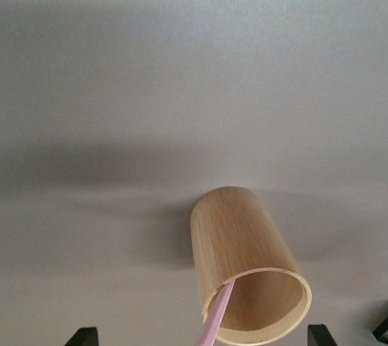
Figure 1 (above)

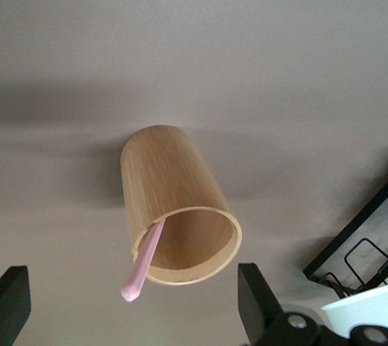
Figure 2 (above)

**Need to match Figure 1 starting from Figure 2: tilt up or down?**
up

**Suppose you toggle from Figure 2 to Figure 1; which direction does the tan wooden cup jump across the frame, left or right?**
right

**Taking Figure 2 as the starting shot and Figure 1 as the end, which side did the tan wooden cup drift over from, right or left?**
left

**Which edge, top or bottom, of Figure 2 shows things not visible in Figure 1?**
bottom

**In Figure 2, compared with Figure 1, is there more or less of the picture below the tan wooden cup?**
more

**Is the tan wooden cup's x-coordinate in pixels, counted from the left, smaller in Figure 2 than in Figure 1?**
yes

